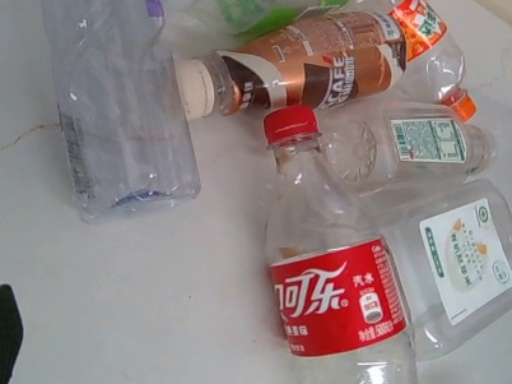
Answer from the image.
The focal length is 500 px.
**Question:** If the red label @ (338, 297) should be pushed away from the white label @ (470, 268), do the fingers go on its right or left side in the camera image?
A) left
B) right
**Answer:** B

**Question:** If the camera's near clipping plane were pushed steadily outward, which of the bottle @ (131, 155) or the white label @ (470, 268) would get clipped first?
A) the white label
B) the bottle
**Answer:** B

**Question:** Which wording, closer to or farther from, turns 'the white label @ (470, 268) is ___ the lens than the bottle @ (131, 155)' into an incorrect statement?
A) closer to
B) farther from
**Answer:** A

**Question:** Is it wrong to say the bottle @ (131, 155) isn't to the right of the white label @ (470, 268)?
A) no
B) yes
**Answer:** A

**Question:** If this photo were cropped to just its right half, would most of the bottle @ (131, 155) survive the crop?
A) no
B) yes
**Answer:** A

